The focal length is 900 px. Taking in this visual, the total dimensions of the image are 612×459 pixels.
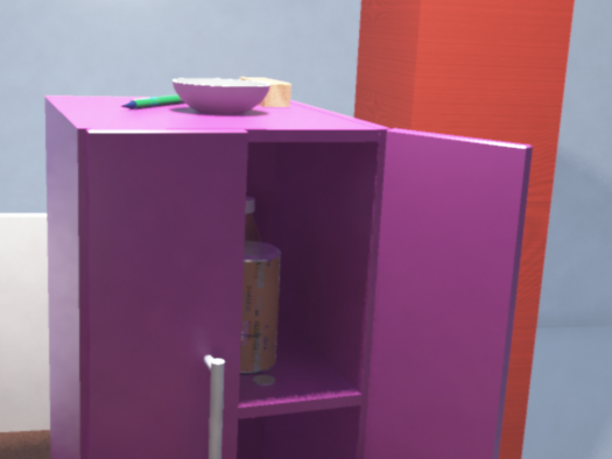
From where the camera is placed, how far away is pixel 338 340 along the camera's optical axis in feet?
2.942

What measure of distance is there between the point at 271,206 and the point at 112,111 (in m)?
0.283

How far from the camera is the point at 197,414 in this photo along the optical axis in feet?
2.546

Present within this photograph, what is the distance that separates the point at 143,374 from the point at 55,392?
0.248 m

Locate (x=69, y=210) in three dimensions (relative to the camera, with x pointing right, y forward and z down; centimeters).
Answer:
(-20.4, 77.0, -1.7)

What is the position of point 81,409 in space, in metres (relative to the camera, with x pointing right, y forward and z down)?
(-0.190, 0.752, 0.152)

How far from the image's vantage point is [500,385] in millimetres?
768

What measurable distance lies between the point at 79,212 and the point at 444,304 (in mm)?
321

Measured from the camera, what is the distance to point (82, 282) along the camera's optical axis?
28.63 inches

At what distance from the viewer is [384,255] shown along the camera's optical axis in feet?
2.677

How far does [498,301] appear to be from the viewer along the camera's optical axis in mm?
757

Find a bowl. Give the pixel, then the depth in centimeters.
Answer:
[220, 96], 82.2 centimeters

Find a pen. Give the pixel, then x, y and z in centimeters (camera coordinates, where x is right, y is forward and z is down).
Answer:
(153, 103), at (-14.9, 87.0, -12.3)

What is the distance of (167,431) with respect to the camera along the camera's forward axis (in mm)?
769

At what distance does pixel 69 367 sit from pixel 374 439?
29.4cm

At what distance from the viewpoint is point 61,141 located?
810 mm
